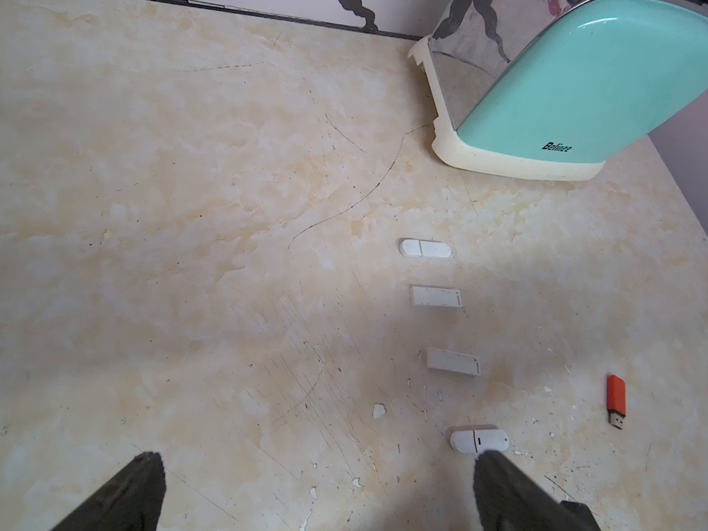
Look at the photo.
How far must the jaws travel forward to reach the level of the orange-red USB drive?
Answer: 208 millimetres
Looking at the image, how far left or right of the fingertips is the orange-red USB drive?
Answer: 330 millimetres right
